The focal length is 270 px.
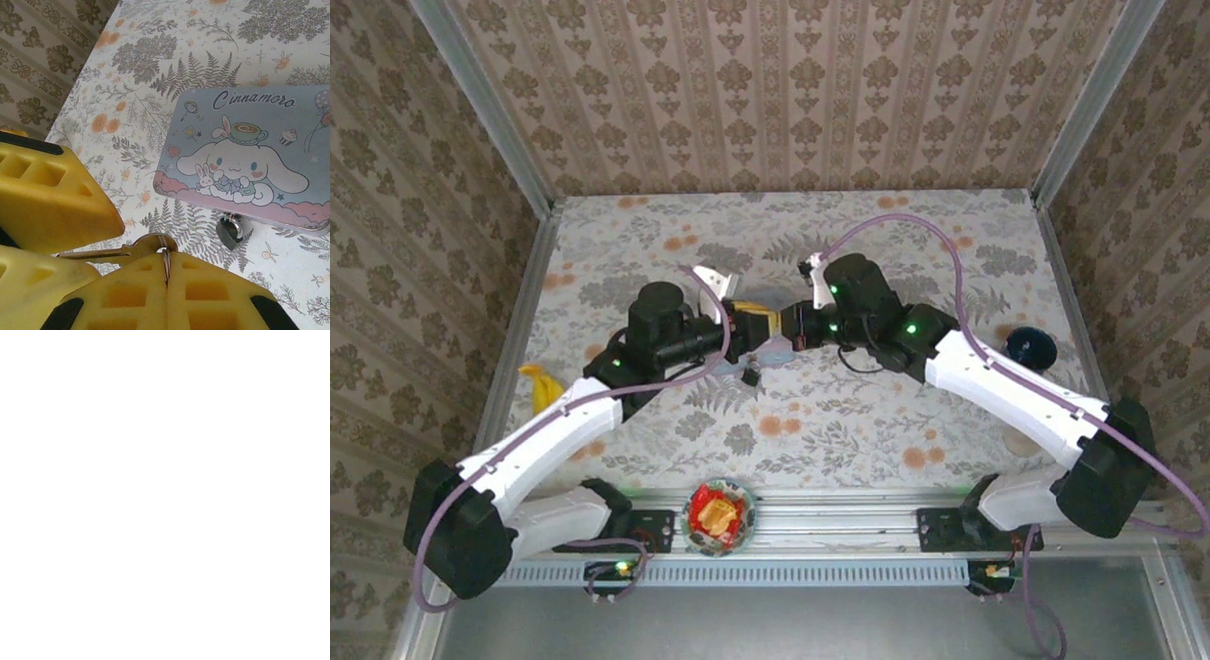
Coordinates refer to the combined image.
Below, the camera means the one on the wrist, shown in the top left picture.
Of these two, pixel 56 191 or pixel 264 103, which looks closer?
pixel 56 191

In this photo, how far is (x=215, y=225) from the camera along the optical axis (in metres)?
0.327

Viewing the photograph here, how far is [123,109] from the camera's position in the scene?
484mm

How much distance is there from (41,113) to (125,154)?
32.8 cm

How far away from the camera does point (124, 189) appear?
0.423 metres

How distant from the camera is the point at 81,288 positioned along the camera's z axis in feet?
0.221

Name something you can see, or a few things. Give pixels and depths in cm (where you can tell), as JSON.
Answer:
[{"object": "pale blue tin", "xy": [253, 147], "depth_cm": 25.4}, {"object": "key", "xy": [113, 251]}, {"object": "padlock", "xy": [229, 232], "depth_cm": 28.8}, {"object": "table", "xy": [148, 103], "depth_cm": 45.5}]

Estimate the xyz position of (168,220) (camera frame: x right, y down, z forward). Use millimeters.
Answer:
(5, 76, 363)

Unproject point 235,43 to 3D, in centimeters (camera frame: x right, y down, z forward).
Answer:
(10.5, -18.0, 39.7)

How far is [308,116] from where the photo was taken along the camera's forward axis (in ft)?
0.772

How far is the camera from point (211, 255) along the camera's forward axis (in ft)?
1.043

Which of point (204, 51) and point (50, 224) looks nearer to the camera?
point (50, 224)

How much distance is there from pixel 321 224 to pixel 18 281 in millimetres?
210

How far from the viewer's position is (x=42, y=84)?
0.628m

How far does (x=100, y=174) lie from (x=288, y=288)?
1.068ft

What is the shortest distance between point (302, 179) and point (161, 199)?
201 millimetres

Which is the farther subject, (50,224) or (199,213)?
(199,213)

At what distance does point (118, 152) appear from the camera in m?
0.455
